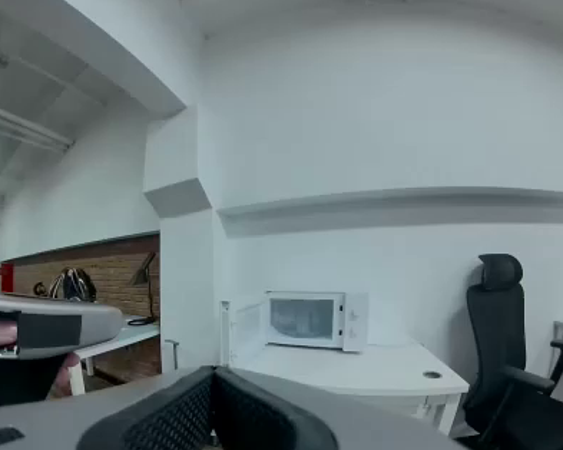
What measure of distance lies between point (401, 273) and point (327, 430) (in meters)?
1.26

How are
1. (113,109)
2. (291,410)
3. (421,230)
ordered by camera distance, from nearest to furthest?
(291,410)
(421,230)
(113,109)

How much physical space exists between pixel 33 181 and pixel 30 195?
0.26 meters

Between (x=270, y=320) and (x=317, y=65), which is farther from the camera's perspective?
(x=317, y=65)

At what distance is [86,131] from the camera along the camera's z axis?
6.216 feet

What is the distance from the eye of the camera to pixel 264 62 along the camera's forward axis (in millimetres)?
1380

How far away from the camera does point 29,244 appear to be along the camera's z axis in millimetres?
1800

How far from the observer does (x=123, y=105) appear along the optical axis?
179.6 cm

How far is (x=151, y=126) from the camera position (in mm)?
1276

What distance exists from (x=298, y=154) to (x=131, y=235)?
1357 millimetres

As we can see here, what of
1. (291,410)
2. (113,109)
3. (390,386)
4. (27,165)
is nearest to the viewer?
(291,410)

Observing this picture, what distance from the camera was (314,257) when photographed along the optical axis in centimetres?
123.5

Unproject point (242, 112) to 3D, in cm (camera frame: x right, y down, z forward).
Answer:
(-21.6, -72.3, 132.4)

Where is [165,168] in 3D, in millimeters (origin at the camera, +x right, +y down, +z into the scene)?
(-669, -360, 1160)

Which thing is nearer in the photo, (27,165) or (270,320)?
(270,320)

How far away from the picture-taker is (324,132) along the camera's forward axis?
3.916 ft

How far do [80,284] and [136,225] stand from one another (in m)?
0.65

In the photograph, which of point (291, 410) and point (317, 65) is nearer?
point (291, 410)

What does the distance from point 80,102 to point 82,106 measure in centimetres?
7.2

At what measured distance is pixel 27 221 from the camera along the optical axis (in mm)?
1924

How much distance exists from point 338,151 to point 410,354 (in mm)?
994

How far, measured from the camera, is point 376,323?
1.09 metres

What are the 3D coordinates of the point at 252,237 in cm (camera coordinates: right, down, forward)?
(-17.3, 7.3, 132.9)
